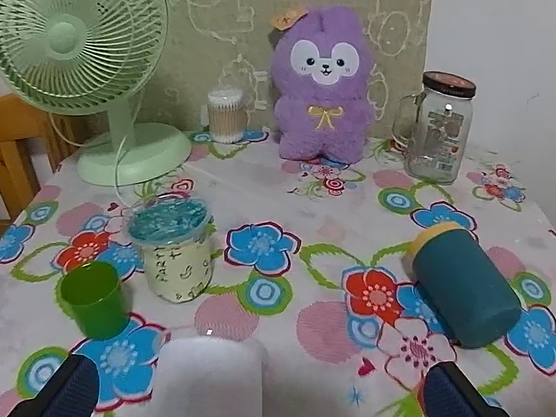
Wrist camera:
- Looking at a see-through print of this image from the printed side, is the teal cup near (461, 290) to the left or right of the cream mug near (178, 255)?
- Right
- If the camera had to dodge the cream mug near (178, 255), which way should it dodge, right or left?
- Right
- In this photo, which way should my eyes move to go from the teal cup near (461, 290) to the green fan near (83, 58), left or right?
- Left
